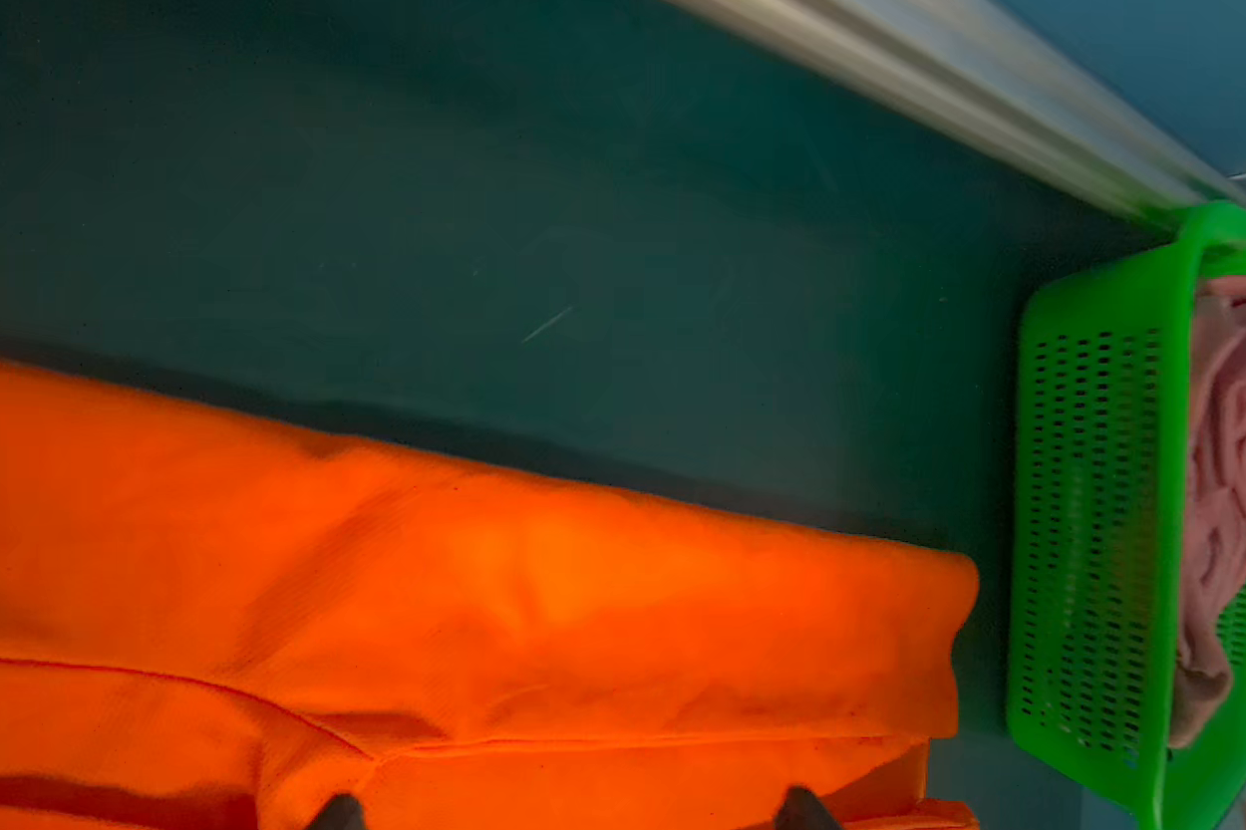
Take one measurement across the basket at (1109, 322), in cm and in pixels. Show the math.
Real span: about 31.3 cm
Edges: (1137, 821), (1162, 246)
Span in pixels = sqrt((1162 - 1137)^2 + (821 - 246)^2) = 576 px
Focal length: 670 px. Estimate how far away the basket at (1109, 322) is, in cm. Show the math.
Distance = focal length * real span / span in pixels = 670 * 31.3 / 576 = 36.4 cm
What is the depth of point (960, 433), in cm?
42.6
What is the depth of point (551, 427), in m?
0.254
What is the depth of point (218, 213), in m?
0.189
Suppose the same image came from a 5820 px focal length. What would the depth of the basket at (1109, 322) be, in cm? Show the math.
Distance = focal length * real span / span in pixels = 5820 * 31.3 / 576 = 316.3 cm
